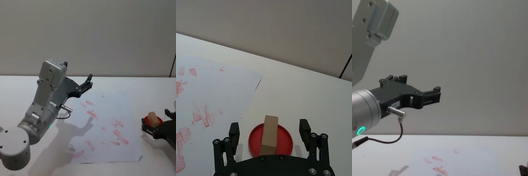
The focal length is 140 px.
Question: Compare the depth of point <328, 162> and the small pale wooden block stamp at <269, 134>; which is closer to the camera?
(1) the small pale wooden block stamp at <269, 134>
(2) point <328, 162>
Answer: (2)

Question: Is point <343, 33> nearer than 0.16 m to the camera or not?
(1) No
(2) Yes
Answer: (1)

Question: Find which of point <331, 102> and point <238, 118> lies farther from the camera.
(1) point <331, 102>
(2) point <238, 118>
Answer: (1)

Question: What's the distance from my viewpoint to point <227, 138>?
(1) 0.15 m
(2) 0.07 m
Answer: (1)

Question: Along the viewing direction, how far away is point <283, 169>?
(1) 0.20 m
(2) 0.10 m
(3) 0.40 m
(4) 0.81 m
Answer: (2)

Question: How far back from the lens is point <241, 34>?
(1) 0.83 m
(2) 0.18 m
(3) 0.39 m
(4) 0.08 m
Answer: (3)

Question: Can you measure the small pale wooden block stamp at <269, 134> to point <283, 169>?
(1) 0.08 m
(2) 0.11 m
(3) 0.05 m
Answer: (1)

